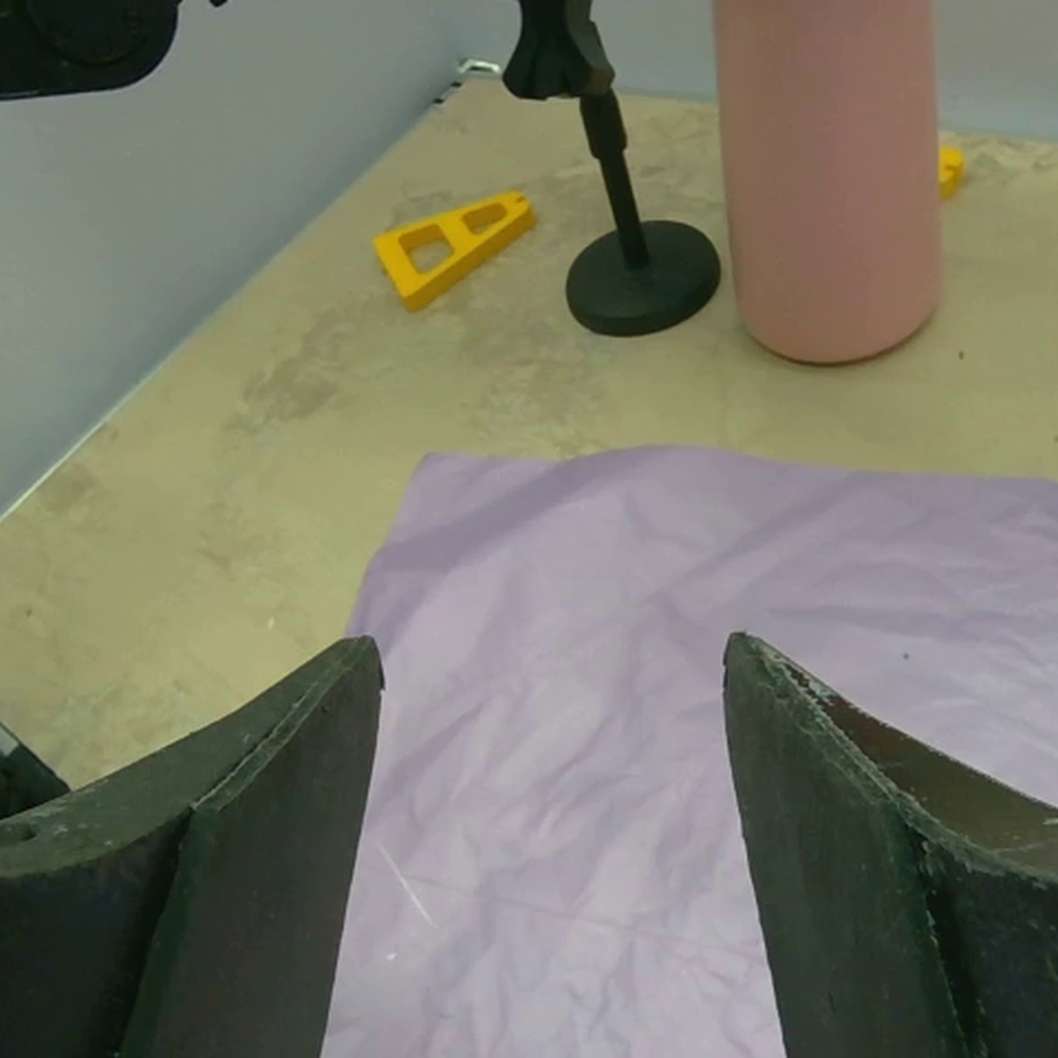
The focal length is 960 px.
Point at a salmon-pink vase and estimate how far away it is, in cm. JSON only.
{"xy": [825, 60], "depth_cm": 44.2}
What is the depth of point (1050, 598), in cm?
46.0
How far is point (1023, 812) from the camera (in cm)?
8.2
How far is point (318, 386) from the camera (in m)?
0.716
